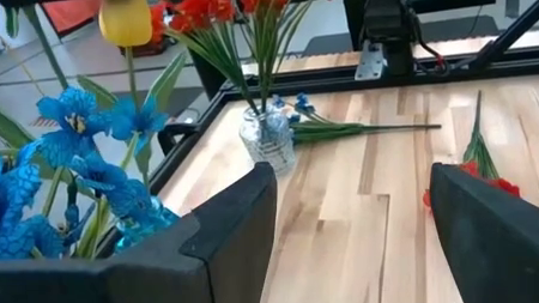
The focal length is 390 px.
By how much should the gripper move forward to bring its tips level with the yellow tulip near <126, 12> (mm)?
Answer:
about 194 millimetres
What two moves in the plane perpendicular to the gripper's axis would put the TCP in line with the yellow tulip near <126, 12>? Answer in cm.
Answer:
left: 15.3 centimetres, up: 2.7 centimetres
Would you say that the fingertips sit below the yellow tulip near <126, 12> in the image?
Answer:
yes
